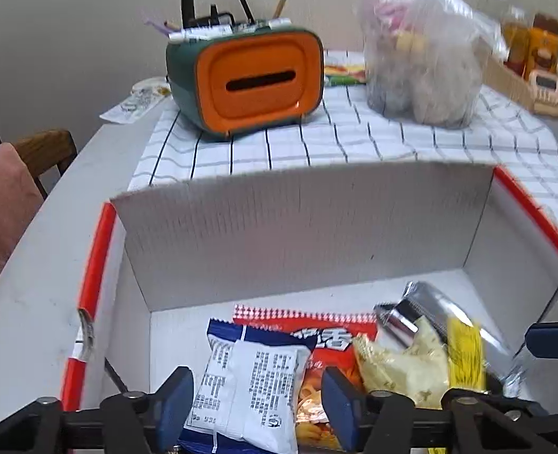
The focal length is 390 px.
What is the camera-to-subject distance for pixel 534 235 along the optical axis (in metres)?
0.22

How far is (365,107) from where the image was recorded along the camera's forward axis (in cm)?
61.7

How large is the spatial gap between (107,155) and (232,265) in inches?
13.85

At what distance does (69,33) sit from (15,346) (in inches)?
32.48

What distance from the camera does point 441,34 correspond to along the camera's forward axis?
46.1 cm

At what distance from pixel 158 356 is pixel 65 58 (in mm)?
880

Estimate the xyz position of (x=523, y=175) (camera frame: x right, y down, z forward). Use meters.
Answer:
(0.336, -0.082, 0.467)

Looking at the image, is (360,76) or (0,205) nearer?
(0,205)

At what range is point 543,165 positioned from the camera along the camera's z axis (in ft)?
1.62

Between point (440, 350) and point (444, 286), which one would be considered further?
point (444, 286)

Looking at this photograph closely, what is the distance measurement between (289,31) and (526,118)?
0.47 m

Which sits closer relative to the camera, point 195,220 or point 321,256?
point 195,220

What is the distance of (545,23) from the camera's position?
2.074 ft

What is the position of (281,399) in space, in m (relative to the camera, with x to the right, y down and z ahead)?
(0.002, 0.087, 0.187)

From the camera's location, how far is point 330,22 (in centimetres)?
84.1

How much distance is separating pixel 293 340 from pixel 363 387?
0.05 m

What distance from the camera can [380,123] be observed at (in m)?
0.57

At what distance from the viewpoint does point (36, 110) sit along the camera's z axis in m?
0.89

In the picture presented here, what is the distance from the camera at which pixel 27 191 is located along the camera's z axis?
544mm

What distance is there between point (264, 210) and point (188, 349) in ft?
0.37

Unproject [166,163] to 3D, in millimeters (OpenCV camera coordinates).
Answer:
(-135, -79, 466)

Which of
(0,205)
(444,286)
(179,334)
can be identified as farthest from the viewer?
(0,205)

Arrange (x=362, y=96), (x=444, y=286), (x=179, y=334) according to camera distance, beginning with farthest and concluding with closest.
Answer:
(x=362, y=96) > (x=444, y=286) > (x=179, y=334)
